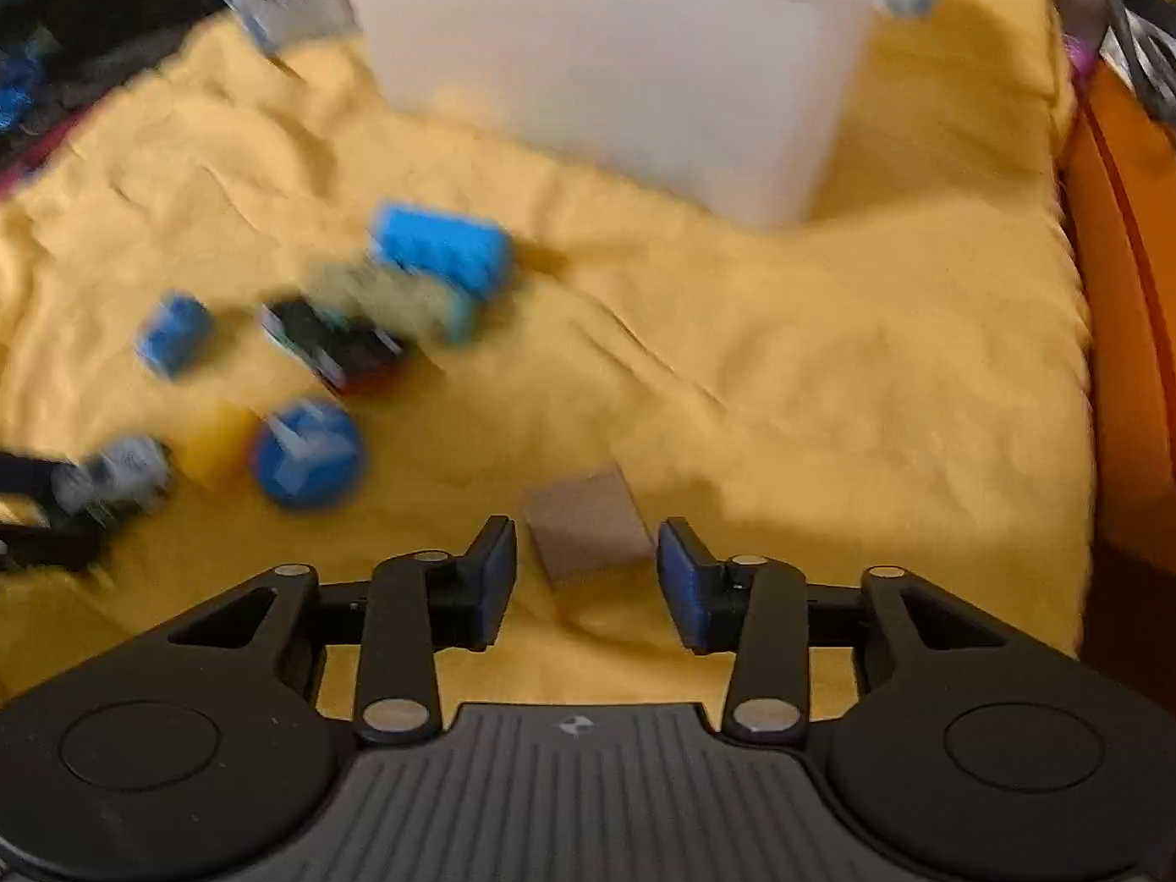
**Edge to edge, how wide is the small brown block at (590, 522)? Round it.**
3 centimeters.

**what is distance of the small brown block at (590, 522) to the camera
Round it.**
17 centimeters.

